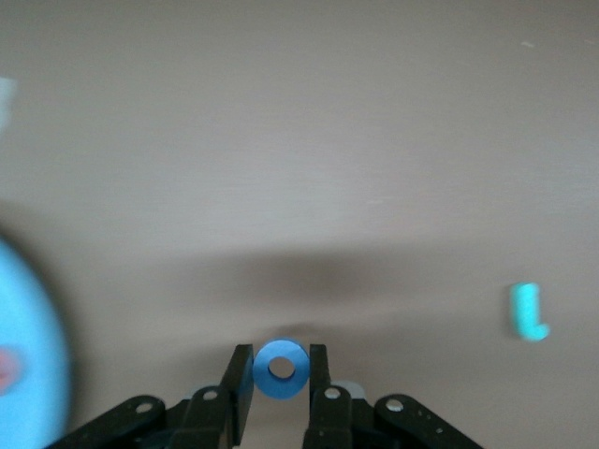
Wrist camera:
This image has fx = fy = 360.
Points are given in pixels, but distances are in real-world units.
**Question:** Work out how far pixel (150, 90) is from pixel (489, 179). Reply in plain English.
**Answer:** The vector from pixel (150, 90) to pixel (489, 179) has a length of 8.3 inches.

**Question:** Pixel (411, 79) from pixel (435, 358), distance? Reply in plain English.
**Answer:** The estimated distance from pixel (435, 358) to pixel (411, 79) is 6.6 inches.

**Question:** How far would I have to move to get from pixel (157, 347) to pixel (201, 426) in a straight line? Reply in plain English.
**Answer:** The Euclidean distance from pixel (157, 347) to pixel (201, 426) measures 5.1 inches.

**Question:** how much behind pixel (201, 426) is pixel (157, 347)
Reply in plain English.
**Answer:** Measured from the camera, pixel (157, 347) sits behind pixel (201, 426) by 4.5 inches.

